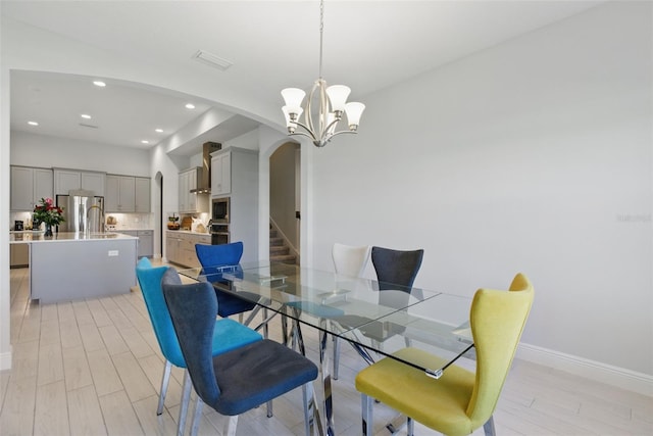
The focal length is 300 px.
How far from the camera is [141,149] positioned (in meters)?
8.23

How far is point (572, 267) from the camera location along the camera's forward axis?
7.72 feet

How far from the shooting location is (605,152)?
2.22 metres

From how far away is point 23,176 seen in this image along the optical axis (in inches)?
264

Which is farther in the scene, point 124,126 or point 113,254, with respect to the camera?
point 124,126

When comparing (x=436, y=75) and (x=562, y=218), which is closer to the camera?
(x=562, y=218)

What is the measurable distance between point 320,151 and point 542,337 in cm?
332

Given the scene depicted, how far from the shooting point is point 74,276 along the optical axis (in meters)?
4.21

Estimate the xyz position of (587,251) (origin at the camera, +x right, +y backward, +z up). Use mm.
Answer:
(1997, -2297, -258)

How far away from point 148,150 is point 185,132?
282 centimetres

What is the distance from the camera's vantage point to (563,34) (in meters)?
2.39

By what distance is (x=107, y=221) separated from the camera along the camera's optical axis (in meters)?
8.02

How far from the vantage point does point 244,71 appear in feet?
10.6

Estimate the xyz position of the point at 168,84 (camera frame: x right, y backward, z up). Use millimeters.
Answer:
(-1661, -3158, 1408)

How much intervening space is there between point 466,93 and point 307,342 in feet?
9.39

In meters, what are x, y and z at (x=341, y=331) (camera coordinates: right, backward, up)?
(0.07, -1.44, -0.54)

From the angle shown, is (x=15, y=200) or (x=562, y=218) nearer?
(x=562, y=218)

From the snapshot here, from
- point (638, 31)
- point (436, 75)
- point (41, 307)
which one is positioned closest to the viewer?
point (638, 31)

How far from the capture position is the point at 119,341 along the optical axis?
9.36 feet

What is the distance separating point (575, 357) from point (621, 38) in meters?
2.40

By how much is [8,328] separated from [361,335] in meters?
2.88

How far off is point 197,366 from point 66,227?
838cm

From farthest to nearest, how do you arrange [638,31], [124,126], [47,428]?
[124,126] > [638,31] > [47,428]
